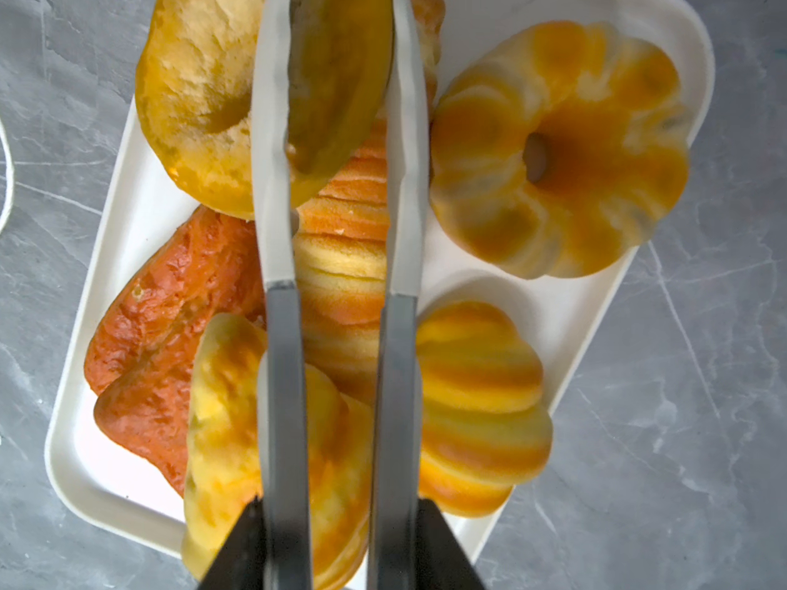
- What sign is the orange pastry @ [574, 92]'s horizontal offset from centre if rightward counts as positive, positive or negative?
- Positive
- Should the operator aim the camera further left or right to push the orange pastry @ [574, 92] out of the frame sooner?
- Left
